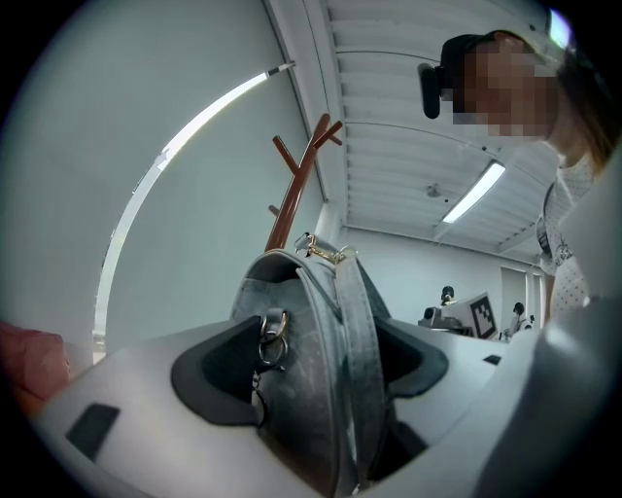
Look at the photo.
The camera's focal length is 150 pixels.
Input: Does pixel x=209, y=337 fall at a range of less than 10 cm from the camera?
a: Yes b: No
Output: a
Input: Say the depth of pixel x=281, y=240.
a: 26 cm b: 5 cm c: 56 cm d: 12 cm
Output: a
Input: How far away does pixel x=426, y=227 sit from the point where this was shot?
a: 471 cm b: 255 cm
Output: b
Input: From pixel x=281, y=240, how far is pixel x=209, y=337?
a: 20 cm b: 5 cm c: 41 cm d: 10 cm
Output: a
